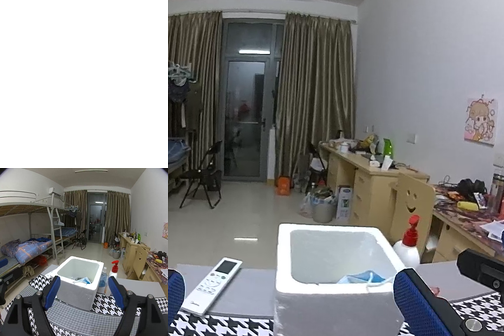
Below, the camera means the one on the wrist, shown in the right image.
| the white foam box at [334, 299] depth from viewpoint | 25 cm. |
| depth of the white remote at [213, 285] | 40 cm. |
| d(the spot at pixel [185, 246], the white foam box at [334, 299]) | 201 cm. |
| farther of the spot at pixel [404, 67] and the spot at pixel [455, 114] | The spot at pixel [404, 67]. |
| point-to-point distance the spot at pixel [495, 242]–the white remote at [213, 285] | 98 cm. |
